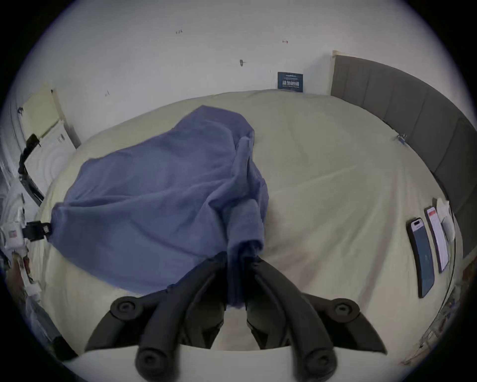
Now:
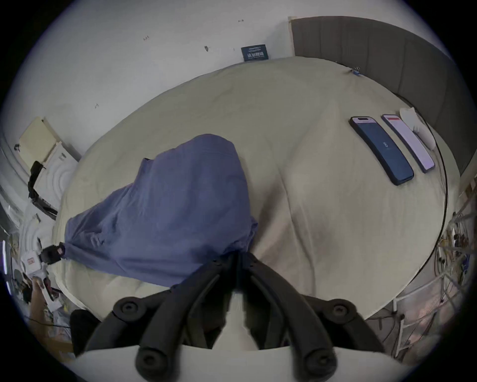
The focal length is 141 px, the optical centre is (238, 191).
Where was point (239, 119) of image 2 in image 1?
[310, 209]
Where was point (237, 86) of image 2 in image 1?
[290, 131]
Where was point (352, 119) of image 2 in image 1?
[410, 223]
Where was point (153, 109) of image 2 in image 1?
[168, 122]
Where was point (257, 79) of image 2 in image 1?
[311, 127]
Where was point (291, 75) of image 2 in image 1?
[348, 132]
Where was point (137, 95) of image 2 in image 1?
[153, 95]
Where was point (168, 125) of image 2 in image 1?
[189, 169]
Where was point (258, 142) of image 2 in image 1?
[338, 268]
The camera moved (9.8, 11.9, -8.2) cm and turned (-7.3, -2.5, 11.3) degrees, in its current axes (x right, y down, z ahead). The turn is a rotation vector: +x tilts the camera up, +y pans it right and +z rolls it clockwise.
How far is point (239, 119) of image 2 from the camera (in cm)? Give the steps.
In image 1: (310, 209)
Lens distortion: too large to triangulate
Depth: about 24.4 cm
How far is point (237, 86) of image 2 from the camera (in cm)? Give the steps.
In image 1: (290, 131)
Lens distortion: too large to triangulate
Depth: about 34.3 cm
